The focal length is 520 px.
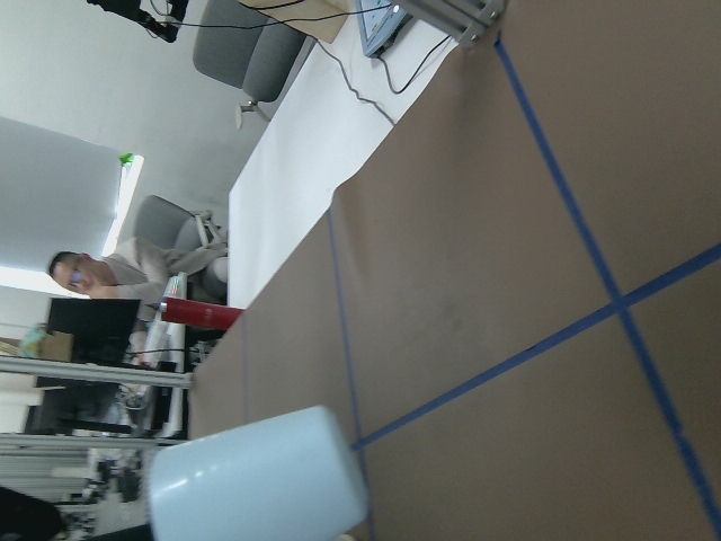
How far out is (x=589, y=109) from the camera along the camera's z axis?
471 millimetres

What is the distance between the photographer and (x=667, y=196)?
39.5cm

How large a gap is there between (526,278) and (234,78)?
2262mm

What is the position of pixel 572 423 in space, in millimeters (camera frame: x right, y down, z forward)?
(173, 127, 428)

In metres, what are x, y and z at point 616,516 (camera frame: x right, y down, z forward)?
(0.188, 0.183, 0.383)

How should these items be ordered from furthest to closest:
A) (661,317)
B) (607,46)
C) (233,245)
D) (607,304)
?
(233,245) → (607,46) → (607,304) → (661,317)

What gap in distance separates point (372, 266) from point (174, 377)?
35.08 inches

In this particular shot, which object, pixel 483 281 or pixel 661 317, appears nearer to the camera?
pixel 661 317

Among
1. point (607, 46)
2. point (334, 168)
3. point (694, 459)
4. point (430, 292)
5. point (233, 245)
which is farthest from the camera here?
point (233, 245)

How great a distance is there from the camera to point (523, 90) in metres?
0.548

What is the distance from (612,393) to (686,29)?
0.291 metres

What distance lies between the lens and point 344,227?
83.4 cm

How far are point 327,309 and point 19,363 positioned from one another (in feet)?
2.850

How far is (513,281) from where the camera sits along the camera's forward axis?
0.511 meters

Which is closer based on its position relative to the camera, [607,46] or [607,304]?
[607,304]

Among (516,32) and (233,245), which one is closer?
(516,32)

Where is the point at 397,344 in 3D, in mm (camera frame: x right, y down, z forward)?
(44, 95, 654)

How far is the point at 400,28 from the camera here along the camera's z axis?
101.0 centimetres

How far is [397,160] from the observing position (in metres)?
0.734

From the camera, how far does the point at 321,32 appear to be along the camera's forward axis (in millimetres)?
1267

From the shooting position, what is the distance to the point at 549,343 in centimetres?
46.2

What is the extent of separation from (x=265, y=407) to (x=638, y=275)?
2.429ft

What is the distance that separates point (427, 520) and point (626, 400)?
26.5 cm
